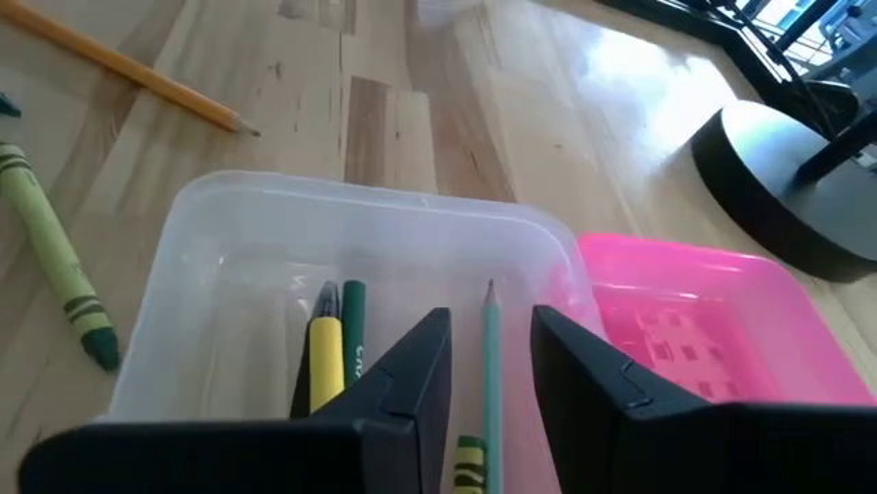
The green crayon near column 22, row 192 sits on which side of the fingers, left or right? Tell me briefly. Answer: Left, as far as I can tell.
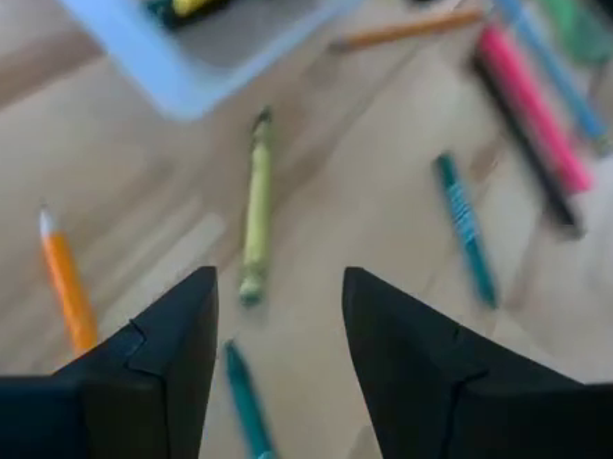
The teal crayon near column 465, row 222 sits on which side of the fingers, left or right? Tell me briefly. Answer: Right, as far as I can tell.
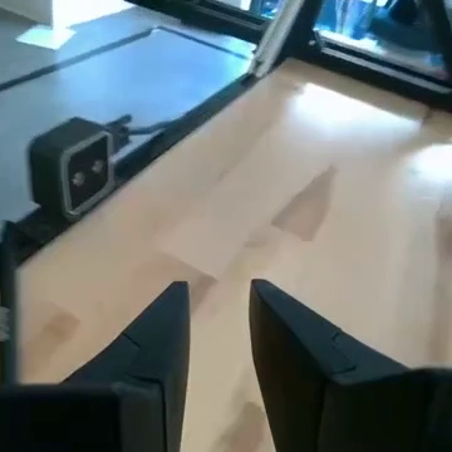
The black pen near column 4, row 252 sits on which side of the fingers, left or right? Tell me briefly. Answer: Left, as far as I can tell.
